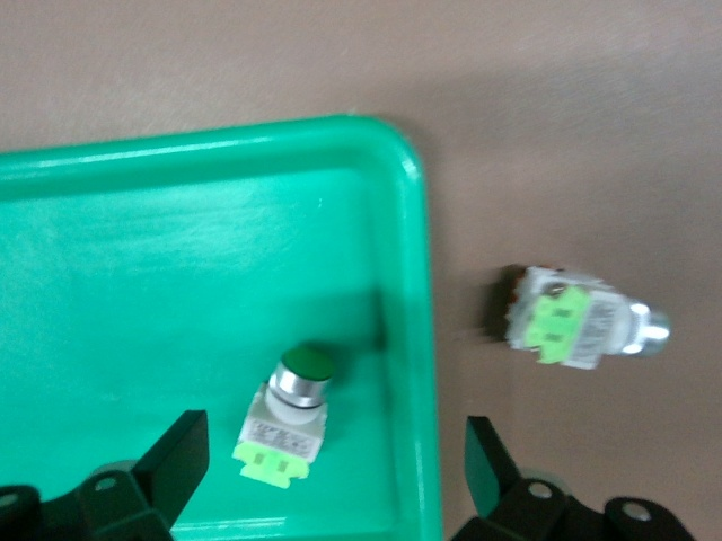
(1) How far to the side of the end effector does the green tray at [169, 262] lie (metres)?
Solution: Left: 0.082 m.
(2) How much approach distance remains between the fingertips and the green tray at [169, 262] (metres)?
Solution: Around 0.048 m.
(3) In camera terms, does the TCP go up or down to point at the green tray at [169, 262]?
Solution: Up.
